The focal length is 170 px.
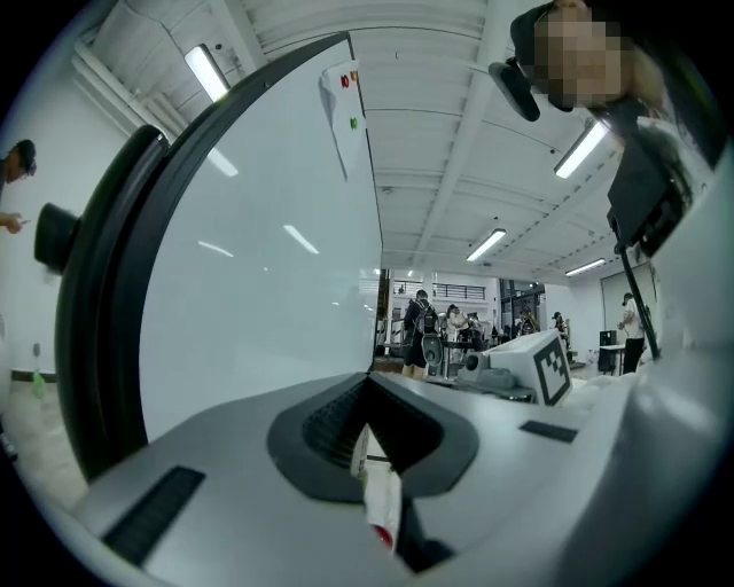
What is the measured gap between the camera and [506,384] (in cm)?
11.4

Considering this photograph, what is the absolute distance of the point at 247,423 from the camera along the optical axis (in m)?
0.049

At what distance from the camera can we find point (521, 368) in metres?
0.110

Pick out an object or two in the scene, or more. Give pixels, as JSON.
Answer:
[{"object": "white red-ended pen", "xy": [381, 500]}]
